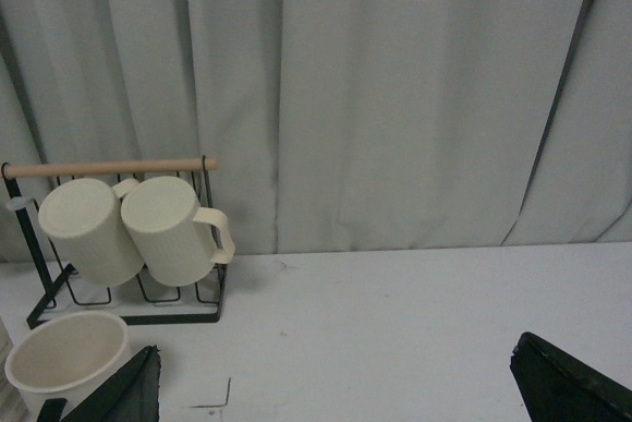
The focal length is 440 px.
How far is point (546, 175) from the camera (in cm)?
54.8
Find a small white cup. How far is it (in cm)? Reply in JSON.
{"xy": [73, 352], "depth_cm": 40.0}
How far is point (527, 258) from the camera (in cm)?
60.4
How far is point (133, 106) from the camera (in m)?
0.471
